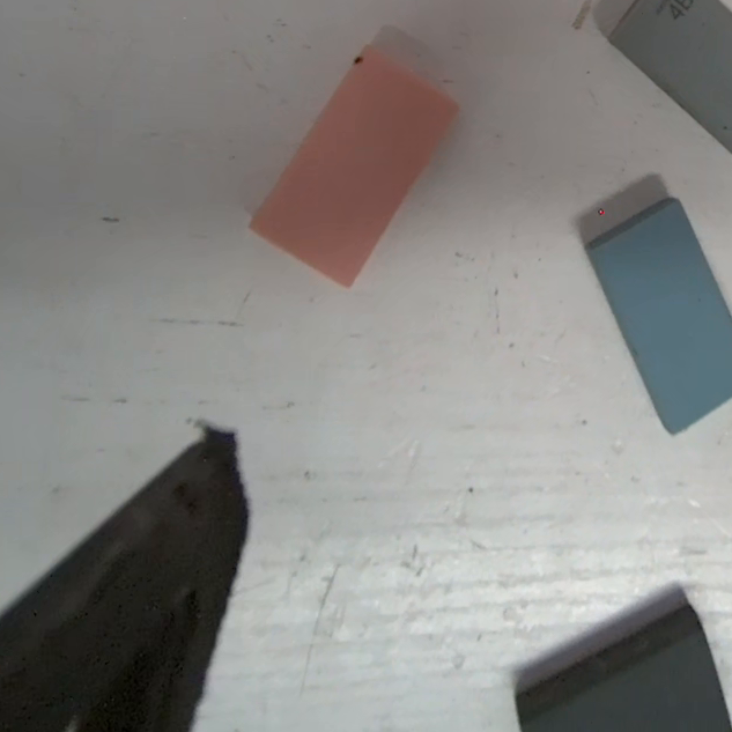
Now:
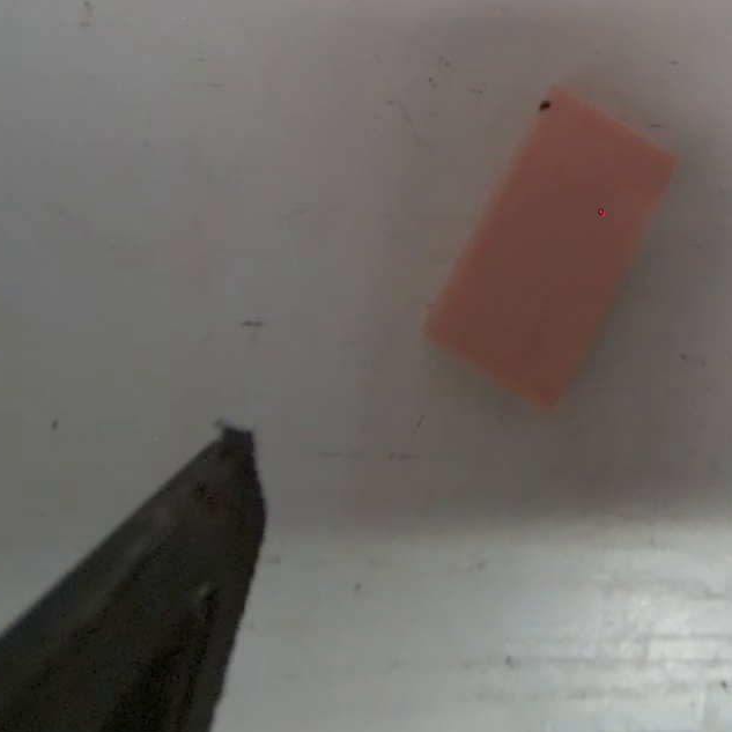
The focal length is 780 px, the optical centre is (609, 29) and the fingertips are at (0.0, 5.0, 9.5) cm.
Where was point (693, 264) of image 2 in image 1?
[468, 186]
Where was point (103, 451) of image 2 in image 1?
out of view
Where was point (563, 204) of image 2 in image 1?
[367, 136]
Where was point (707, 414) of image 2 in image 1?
[472, 296]
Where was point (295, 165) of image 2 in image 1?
[152, 98]
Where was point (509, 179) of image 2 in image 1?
[325, 115]
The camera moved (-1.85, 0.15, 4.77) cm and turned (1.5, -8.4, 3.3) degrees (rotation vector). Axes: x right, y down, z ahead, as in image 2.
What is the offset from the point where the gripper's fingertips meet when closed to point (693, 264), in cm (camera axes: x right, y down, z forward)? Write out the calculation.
In image 1: (468, 186)
Lens distortion: small
Corrected for the turn = (468, 186) rotated by (-1.5, 8.4, -3.3) degrees = (593, 209)
Parallax in x = 593 - 693 = -100 px
Pixels from centre = 593 - 609 = -16 px
Depth = (focal length · move right - pixels from centre · move ahead) / parallax = (780 · (-1.85) - (-16) · 4.77) / (-100) = (-1443 - (-76.32)) / (-100) = -1366.68 / (-100) = 13.7 cm
Right of the camera ≈ 1.5 cm
Down from the camera ≈ 3.8 cm
Offset = (right, down, depth) - fingertips = (1.5, 3.8, 13.7) - (0.0, 5.0, 9.5) = (1.5, -1.2, 4.2) cm
Between the fingers? no
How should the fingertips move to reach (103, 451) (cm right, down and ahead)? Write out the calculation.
In image 1: out of view, so can't triangulate
Estimated depth ≈ 12.8 cm
Right of the camera ≈ -8.3 cm
Down from the camera ≈ 6.5 cm
Offset = (right, down, depth) - fingertips = (-8.3, 6.5, 12.8) - (0.0, 5.0, 9.5) = (-8.3, 1.5, 3.3) cm
Between the fingers? no
